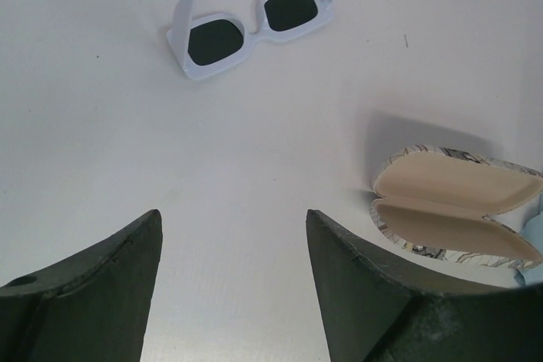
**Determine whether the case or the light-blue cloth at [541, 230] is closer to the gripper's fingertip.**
the case

